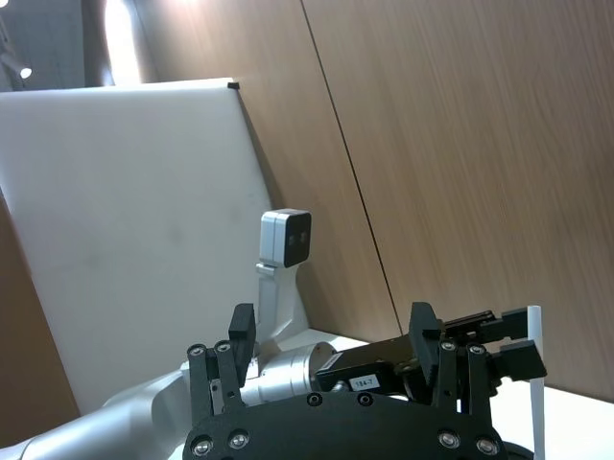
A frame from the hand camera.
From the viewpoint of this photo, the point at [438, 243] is 57.1cm away.
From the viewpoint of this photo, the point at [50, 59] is 237.0cm away.
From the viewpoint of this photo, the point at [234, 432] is 10.5cm away.
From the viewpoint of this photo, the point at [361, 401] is 11.1cm away.
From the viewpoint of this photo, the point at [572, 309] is 43.4cm away.
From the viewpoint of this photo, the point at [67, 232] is 75.8cm away.
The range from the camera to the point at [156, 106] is 86.5cm.
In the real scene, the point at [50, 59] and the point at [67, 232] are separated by 226.1cm, point to point.
